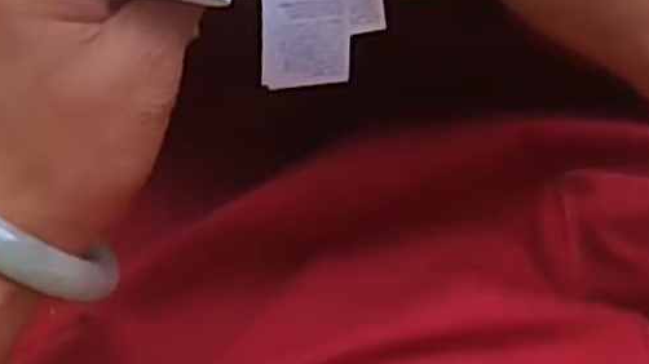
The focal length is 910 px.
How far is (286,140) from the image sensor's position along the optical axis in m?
0.406

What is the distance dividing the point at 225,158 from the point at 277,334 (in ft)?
0.309

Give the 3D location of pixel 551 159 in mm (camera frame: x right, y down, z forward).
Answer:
(92, -10, 384)

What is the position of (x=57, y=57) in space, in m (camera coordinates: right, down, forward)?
(-0.070, -0.033, 0.231)

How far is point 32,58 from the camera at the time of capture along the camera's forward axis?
0.230 m

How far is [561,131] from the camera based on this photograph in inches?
15.01

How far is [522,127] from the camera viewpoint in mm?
385

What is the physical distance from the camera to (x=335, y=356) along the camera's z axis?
0.333 meters

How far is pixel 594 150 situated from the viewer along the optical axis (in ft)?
1.244

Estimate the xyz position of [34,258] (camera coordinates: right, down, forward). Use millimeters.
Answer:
(-80, 21, 247)

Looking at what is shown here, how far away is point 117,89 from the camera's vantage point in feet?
0.792

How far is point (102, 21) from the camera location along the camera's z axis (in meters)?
0.247

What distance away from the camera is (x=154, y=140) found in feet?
0.851
